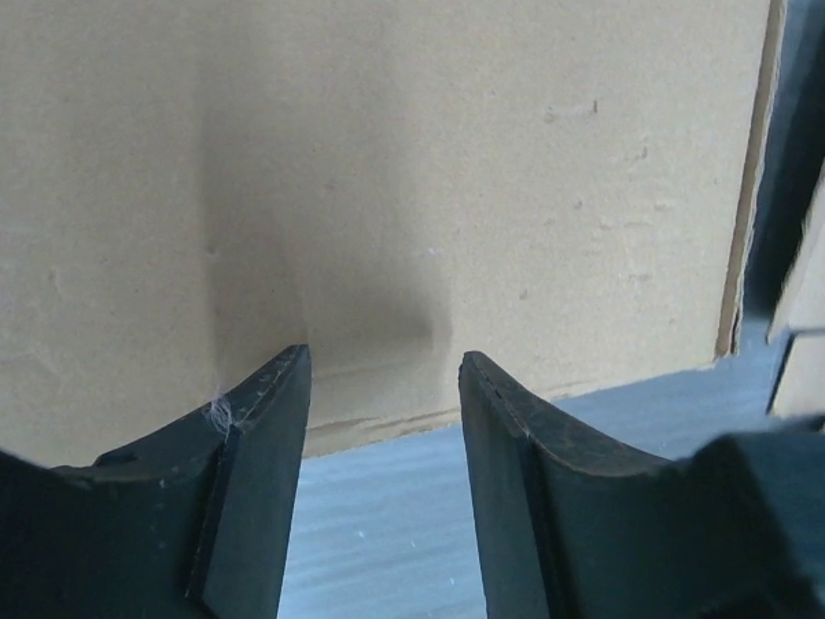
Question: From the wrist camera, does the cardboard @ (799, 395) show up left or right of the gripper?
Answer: Right.

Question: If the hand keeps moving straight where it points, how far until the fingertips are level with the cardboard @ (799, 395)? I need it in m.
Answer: 0.078 meters.

